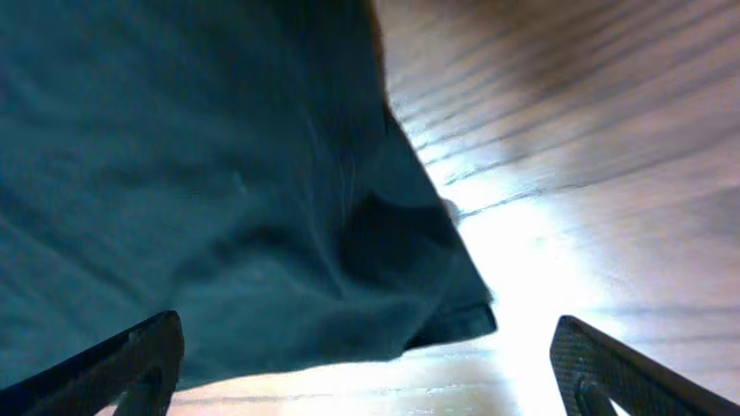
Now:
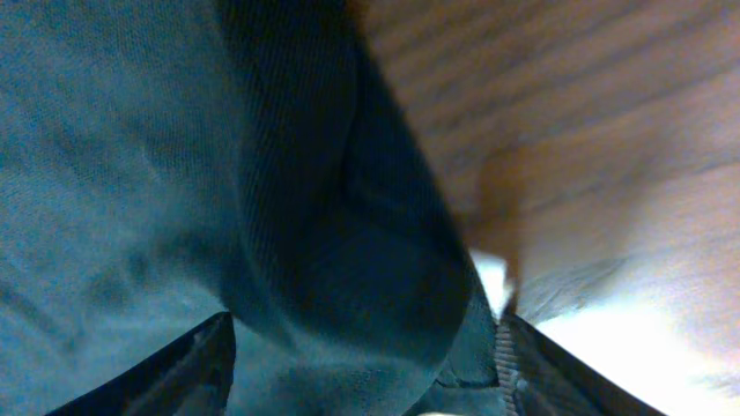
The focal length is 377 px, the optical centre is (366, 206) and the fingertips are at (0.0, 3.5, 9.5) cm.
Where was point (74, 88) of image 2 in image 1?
[186, 135]
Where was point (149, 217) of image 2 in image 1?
[233, 218]
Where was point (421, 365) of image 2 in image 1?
[425, 301]
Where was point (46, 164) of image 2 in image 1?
[159, 182]
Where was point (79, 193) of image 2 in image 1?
[179, 201]
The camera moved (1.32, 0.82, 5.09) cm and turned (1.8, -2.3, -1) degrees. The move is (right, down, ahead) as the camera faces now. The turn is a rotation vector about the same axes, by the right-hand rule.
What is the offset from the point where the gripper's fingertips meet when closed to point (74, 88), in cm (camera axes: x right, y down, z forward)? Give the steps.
Same point in image 1: (186, 135)
Lens distortion: small
Without the rotation = (186, 135) rotated by (-1.8, 2.3, 1) degrees = (206, 145)
Disparity in x = 206 - 74 = 132 px
Pixels from centre = 206 - 366 = -160 px
Depth = (focal length * move right - pixels from centre * move ahead) / disparity = (377 * 1.32 - (-160) * 5.09) / 132 = (497.64 - (-814.4)) / 132 = 1312.04 / 132 = 9.9 cm
Right of the camera = (x - centre x) * depth / focal length = (74 - 366) * 9.9 / 377 = -7.7 cm
Down from the camera = (y - centre y) * depth / focal length = (88 - 206) * 9.9 / 377 = -3.1 cm
Offset = (right, down, depth) - fingertips = (-7.7, -3.1, 9.9) - (0.0, 3.5, 9.5) = (-7.7, -6.6, 0.4) cm
Between the fingers? no
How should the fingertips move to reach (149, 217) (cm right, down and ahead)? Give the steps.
Same point in image 1: (233, 218)
Lens distortion: small
Without the rotation = (233, 218) rotated by (-1.8, 2.3, 1) degrees = (249, 227)
Disparity in x = 249 - 149 = 100 px
Pixels from centre = 249 - 366 = -117 px
Depth = (focal length * move right - pixels from centre * move ahead) / disparity = (377 * 1.32 - (-117) * 5.09) / 100 = (497.64 - (-595.53)) / 100 = 1093.17 / 100 = 10.9 cm
Right of the camera = (x - centre x) * depth / focal length = (149 - 366) * 10.9 / 377 = -6.3 cm
Down from the camera = (y - centre y) * depth / focal length = (217 - 206) * 10.9 / 377 = 0.3 cm
Offset = (right, down, depth) - fingertips = (-6.3, 0.3, 10.9) - (0.0, 3.5, 9.5) = (-6.3, -3.2, 1.4) cm
Between the fingers? no
